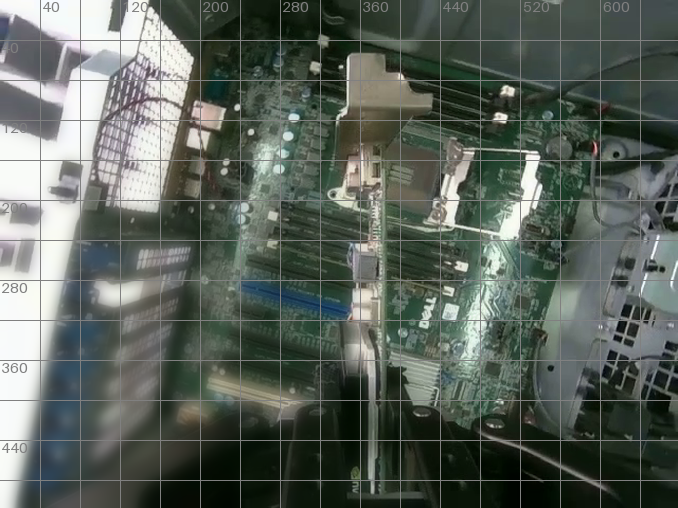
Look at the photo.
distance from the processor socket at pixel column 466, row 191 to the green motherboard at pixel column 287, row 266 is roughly 15.2 cm
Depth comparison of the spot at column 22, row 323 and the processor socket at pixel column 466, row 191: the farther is the processor socket at pixel column 466, row 191.
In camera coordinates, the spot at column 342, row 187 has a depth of 32.6 cm.
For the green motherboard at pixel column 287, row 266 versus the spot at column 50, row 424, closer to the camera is the spot at column 50, row 424.
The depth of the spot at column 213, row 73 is 31.6 cm.
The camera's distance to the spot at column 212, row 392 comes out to 34.0 cm.
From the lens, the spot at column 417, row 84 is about 32.2 cm away.
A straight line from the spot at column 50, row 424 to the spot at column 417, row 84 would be 32.9 cm long.
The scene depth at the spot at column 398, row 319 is 33.4 cm.
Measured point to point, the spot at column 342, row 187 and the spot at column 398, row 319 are 11.3 cm apart.
